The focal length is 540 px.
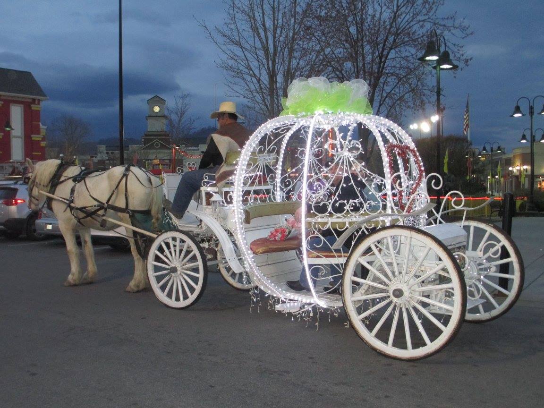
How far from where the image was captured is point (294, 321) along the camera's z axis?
6082 millimetres

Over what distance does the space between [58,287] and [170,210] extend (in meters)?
2.19

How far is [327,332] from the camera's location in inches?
222

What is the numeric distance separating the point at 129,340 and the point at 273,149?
25.5ft

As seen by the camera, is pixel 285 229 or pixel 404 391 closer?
pixel 404 391

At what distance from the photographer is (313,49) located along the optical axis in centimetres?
1389

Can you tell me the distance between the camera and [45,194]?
801cm

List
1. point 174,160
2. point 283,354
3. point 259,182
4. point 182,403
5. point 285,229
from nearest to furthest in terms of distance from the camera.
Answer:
point 182,403
point 283,354
point 285,229
point 259,182
point 174,160

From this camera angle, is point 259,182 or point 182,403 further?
point 259,182

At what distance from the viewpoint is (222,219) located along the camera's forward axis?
22.1 ft

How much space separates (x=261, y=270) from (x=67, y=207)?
3.33 metres

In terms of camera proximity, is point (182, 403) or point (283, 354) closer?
point (182, 403)

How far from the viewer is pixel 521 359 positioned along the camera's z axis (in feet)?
15.6

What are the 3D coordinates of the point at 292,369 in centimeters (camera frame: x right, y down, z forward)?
(17, 141, 456)

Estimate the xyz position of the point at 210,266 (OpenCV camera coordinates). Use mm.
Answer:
(-1102, 1127, 9648)

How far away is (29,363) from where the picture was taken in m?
4.72

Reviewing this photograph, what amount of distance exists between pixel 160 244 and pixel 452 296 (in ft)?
11.9

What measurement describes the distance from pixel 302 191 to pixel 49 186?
474 centimetres

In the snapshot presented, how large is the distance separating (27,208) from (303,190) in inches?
428

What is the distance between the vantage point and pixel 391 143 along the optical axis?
19.1 ft

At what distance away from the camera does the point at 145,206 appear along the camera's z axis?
7.64 meters

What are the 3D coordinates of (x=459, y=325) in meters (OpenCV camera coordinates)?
(1.46, 0.95, 4.16)

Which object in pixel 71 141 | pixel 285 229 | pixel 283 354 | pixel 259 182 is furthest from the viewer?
pixel 71 141
